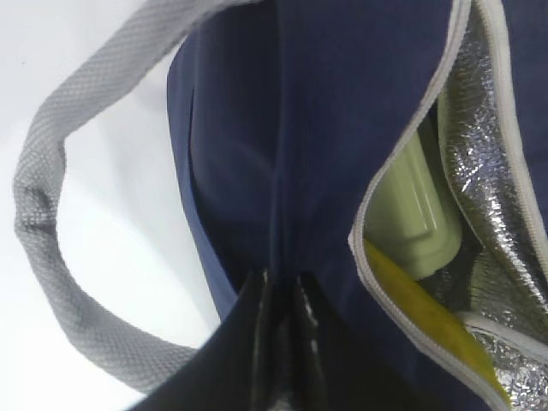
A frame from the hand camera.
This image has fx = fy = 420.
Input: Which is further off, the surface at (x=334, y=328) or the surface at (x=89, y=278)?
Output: The surface at (x=89, y=278).
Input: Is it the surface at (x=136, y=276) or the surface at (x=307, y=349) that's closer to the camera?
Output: The surface at (x=307, y=349).
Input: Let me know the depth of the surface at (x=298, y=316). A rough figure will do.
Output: 4 in.
